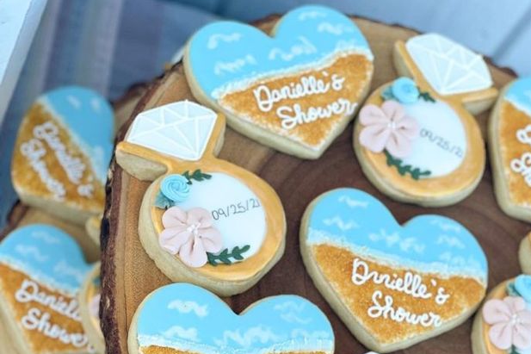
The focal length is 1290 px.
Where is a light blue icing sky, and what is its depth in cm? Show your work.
Pixel: (227, 327)
Edges: (138, 317), (332, 332)
Span in pixels = √((332 - 138)² + (332 - 317)²) = 195 px
True span ≈ 8.6 cm
Depth = focal length · true span / span in pixels = 1290 · 8.6 / 195 = 56.9 cm
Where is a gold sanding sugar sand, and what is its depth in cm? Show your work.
Pixel: (416, 306)
Edges: (321, 271), (474, 306)
Span in pixels = √((474 - 321)² + (306 - 271)²) = 157 px
True span ≈ 7.4 cm
Depth = focal length · true span / span in pixels = 1290 · 7.4 / 157 = 60.8 cm
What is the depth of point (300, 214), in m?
0.62
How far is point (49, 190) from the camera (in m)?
0.70
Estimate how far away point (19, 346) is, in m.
0.67
